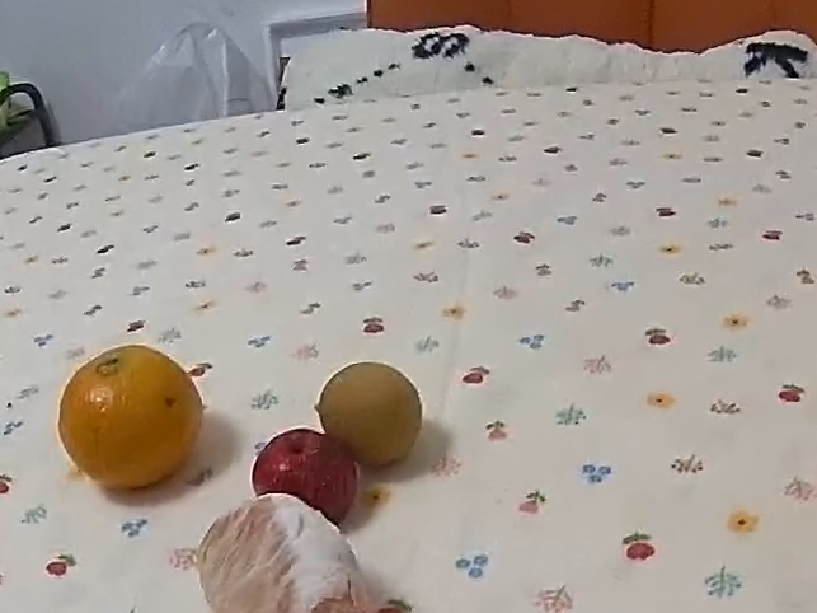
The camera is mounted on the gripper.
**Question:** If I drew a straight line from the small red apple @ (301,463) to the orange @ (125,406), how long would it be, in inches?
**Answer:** Around 2.0 in, point to point.

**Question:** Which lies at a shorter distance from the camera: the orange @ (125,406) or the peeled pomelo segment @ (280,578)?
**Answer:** The peeled pomelo segment is nearer the lens.

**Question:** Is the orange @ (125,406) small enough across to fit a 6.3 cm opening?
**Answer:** Yes

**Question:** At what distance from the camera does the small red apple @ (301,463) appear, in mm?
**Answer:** 220 mm, roughly.

